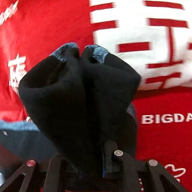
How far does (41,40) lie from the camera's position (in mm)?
247

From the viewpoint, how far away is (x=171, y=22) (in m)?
0.180

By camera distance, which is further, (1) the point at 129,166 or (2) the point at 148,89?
(2) the point at 148,89

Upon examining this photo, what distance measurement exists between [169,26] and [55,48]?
0.917ft

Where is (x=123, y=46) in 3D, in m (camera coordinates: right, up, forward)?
(0.060, 0.108, 0.229)

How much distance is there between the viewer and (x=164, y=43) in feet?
0.678

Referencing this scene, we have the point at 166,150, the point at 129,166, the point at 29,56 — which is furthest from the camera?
the point at 29,56

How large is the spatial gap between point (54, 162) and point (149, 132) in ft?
0.782

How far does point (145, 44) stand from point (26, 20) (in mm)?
323

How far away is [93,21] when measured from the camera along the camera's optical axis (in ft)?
0.694

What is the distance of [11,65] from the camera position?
30.5 cm

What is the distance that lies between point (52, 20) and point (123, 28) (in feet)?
0.558

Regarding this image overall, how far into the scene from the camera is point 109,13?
19.7 cm

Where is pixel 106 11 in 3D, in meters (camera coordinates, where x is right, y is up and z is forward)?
(0.025, 0.184, 0.195)

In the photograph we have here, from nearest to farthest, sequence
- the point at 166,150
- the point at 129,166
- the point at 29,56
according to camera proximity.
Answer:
1. the point at 129,166
2. the point at 166,150
3. the point at 29,56

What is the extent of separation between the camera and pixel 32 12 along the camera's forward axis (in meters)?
0.216

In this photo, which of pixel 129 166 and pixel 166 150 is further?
pixel 166 150

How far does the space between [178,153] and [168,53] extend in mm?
231

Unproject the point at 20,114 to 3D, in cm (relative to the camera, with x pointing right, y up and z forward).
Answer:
(-35.2, -8.2, 44.2)

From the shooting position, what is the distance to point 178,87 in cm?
29.3

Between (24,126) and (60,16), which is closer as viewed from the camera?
(60,16)

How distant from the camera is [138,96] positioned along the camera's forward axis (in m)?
0.320

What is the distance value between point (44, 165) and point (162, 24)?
0.312 meters
